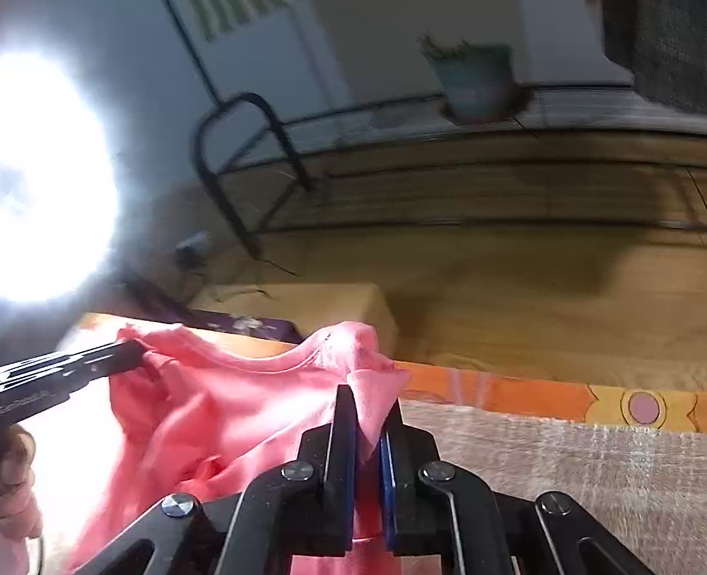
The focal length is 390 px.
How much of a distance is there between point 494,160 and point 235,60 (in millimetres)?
907

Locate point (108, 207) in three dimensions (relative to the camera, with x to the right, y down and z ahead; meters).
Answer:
(-0.269, -0.089, 0.352)

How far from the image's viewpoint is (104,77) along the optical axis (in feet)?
4.087

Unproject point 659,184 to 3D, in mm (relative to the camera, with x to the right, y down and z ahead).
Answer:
(674, -232, 620)

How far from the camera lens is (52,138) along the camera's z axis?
0.856 feet

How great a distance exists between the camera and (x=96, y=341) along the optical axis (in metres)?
0.388

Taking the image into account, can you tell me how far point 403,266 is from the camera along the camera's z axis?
2.425ft

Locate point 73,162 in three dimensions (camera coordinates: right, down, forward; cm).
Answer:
(-27.5, -12.4, 28.5)

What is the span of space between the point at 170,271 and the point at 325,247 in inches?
21.72

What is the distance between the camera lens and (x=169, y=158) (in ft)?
4.950

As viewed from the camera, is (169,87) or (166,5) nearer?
(166,5)

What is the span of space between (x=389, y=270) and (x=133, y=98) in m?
1.395

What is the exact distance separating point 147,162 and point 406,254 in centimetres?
147.0

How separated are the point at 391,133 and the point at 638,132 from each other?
445 millimetres

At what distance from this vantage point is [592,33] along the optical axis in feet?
2.067

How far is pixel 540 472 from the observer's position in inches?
5.33

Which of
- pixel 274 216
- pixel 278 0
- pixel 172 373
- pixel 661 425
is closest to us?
pixel 661 425

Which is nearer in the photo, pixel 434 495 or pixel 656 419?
pixel 434 495

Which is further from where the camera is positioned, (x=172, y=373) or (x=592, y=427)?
(x=172, y=373)

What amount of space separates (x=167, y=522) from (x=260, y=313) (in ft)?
1.835

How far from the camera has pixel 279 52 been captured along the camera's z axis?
40.15 inches

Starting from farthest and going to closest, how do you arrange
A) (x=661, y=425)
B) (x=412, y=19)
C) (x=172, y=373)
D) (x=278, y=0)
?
(x=412, y=19) → (x=278, y=0) → (x=172, y=373) → (x=661, y=425)

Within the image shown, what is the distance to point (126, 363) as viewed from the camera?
0.707 ft
